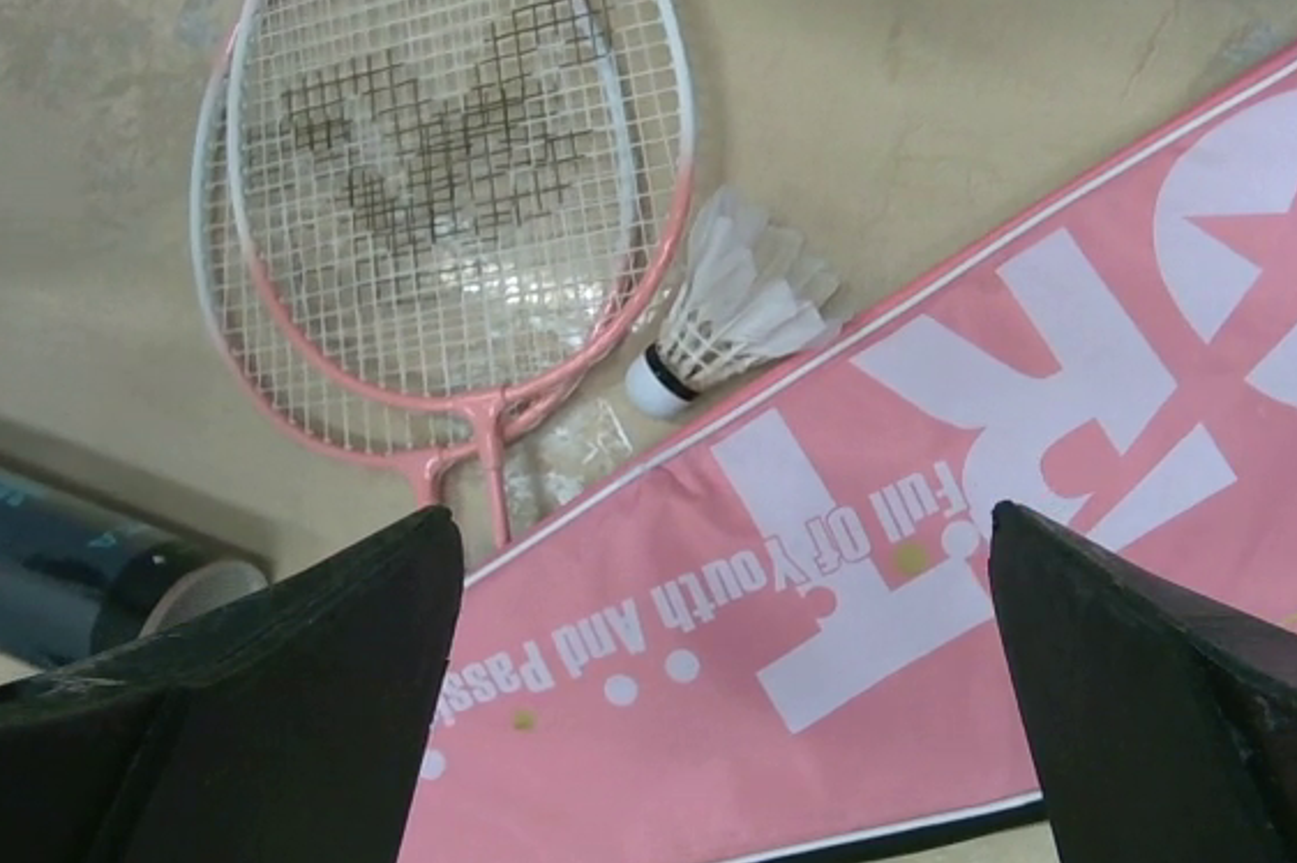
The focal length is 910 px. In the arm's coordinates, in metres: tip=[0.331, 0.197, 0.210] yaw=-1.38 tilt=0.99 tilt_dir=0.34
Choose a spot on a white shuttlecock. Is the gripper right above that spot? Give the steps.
White shuttlecock: at (751, 308)
Where the gripper would land: (831, 512)
Gap right in the picture ~ -0.023 m
Gap up in the picture ~ 0.067 m
Picture right, in the arm's axes = (cos(yaw), sin(yaw)) = (cos(-1.38), sin(-1.38)) = (0.190, -0.982)
Picture up, in the arm's axes = (-sin(yaw), cos(yaw)) = (0.982, 0.190)
Move = gap right * picture right + gap up * picture up = -0.023 * (0.190, -0.982) + 0.067 * (0.982, 0.190) = (0.061, 0.035) m
Target = tip + move = (0.331, 0.197) + (0.061, 0.035) = (0.392, 0.232) m
Distance to move = sqrt(0.061**2 + 0.035**2) = 0.070 m
Lined up (within 0.02 m)? 0.070 >= 0.02, so no
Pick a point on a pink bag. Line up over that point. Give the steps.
Pink bag: at (730, 668)
Where the gripper would land: (831, 512)
Gap right in the picture ~ -0.036 m
Gap up in the picture ~ -0.053 m
Picture right, in the arm's axes = (cos(yaw), sin(yaw)) = (cos(-1.38), sin(-1.38)) = (0.190, -0.982)
Picture up, in the arm's axes = (-sin(yaw), cos(yaw)) = (0.982, 0.190)
Move = gap right * picture right + gap up * picture up = -0.036 * (0.190, -0.982) + (-0.053) * (0.982, 0.190) = (-0.059, 0.025) m
Target = tip + move = (0.331, 0.197) + (-0.059, 0.025) = (0.272, 0.222) m
Distance to move = sqrt((-0.059)**2 + 0.025**2) = 0.064 m
Already lined up (within 0.02 m)? 0.064 >= 0.02, so no
